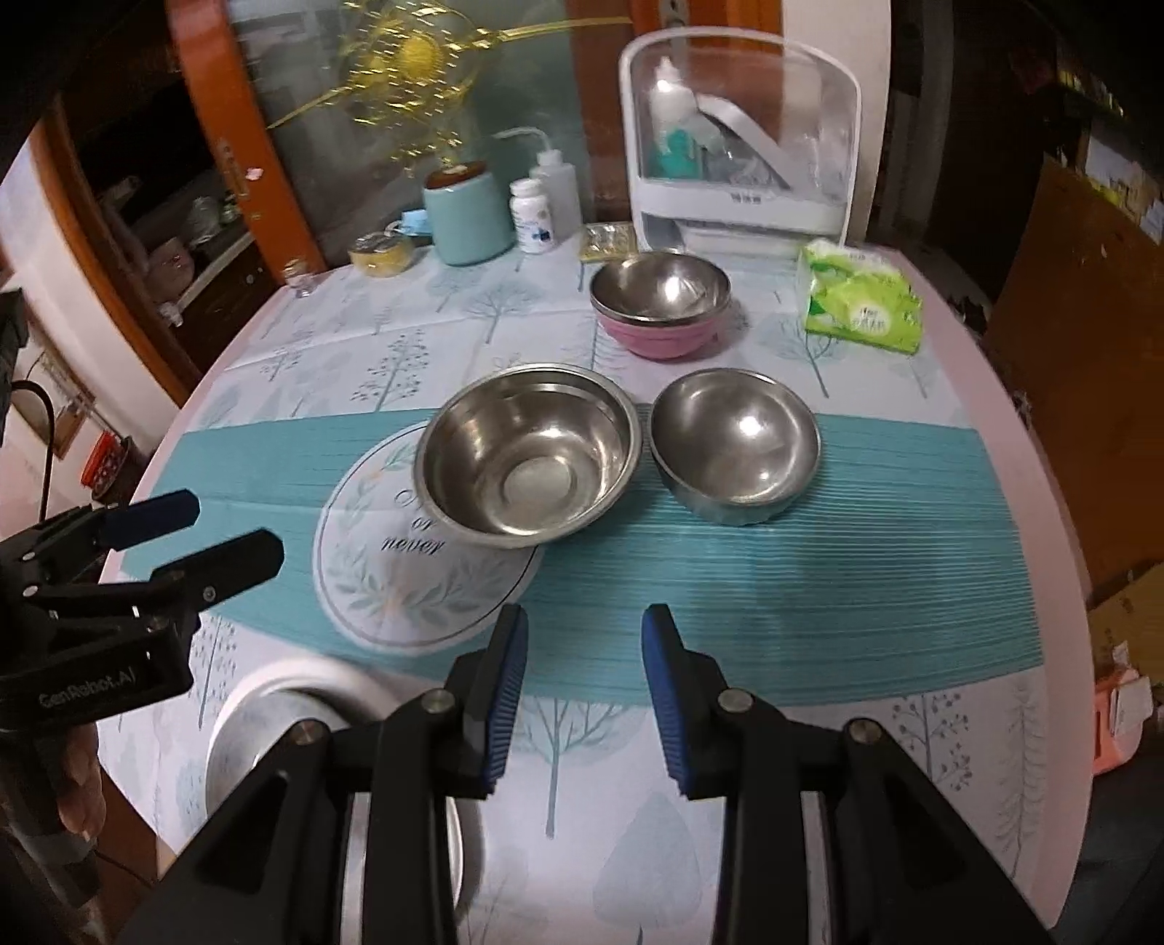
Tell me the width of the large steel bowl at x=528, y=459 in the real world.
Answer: about 151 mm
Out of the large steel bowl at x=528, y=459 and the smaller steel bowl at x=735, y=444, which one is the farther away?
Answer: the large steel bowl
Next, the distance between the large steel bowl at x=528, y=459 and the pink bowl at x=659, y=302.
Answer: about 190 mm
